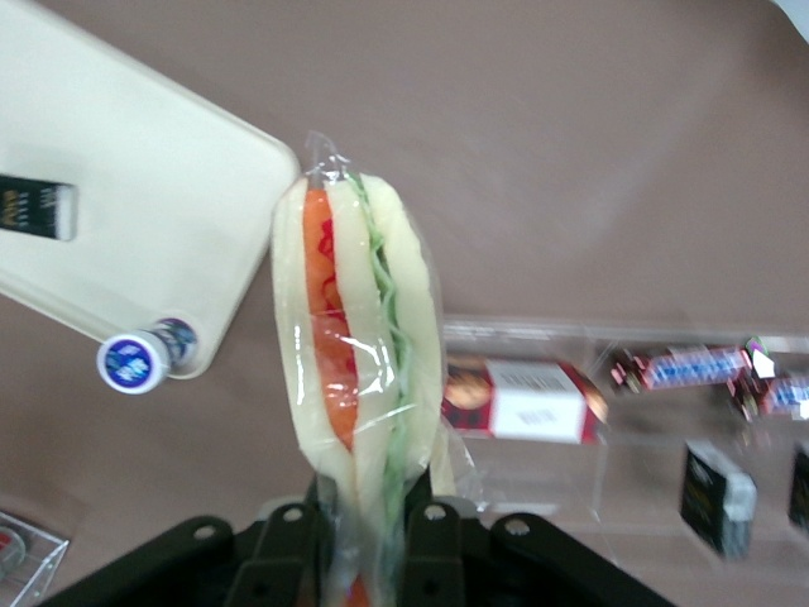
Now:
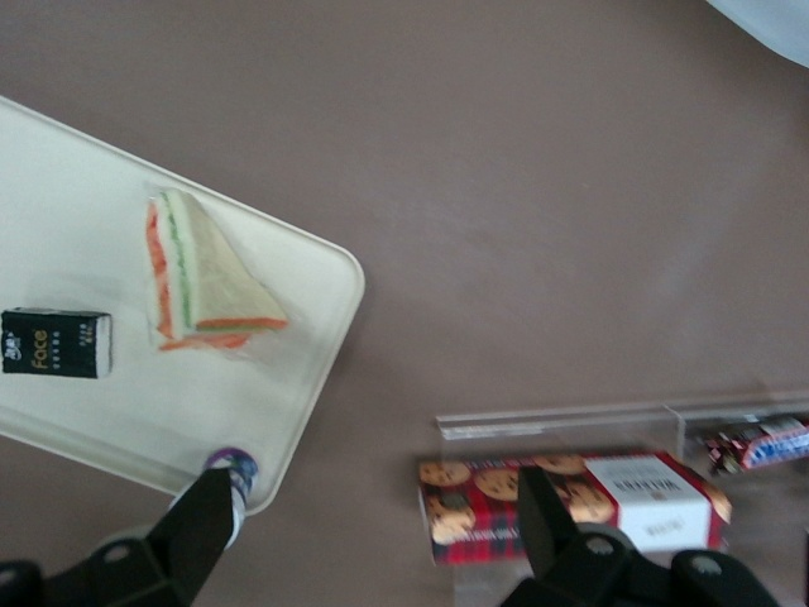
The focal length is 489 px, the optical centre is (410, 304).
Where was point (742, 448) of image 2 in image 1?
[644, 366]
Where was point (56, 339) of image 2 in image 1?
[24, 199]
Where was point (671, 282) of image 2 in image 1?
[598, 203]
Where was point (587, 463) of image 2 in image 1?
[487, 361]
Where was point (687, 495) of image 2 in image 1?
[565, 390]
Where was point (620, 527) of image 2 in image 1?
[492, 411]
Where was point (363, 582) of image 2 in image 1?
[284, 455]
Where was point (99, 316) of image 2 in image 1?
[64, 185]
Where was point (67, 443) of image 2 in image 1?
[35, 298]
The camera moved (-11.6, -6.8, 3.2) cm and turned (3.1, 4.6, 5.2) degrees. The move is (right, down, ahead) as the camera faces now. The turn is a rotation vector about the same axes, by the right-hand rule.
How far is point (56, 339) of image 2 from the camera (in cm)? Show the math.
In image 1: (24, 199)
Lens distortion: small
Without the rotation = (24, 199) rotated by (-3.1, -4.6, -5.2) degrees = (-48, 259)
Shift in x = -48 − 56 = -104 px
Pixels from centre = -48 − 410 = -458 px
Depth = (focal length × move right − pixels from centre × move ahead) ÷ shift = (489 × (-11.6) − (-458) × 3.2) ÷ (-104) = (-5672.4 − (-1465.6)) ÷ (-104) = -4206.8 ÷ (-104) = 40.5 cm
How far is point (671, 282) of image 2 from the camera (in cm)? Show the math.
In image 1: (598, 203)
Lens distortion: small
Without the rotation = (598, 203) rotated by (-3.1, -4.6, -5.2) degrees = (544, 218)
Shift in x = 544 − 671 = -127 px
Pixels from centre = 544 − 410 = 134 px
Depth = (focal length × move right − pixels from centre × move ahead) ÷ shift = (489 × (-11.6) − 134 × 3.2) ÷ (-127) = (-5672.4 − 428.8) ÷ (-127) = -6101.2 ÷ (-127) = 48.0 cm
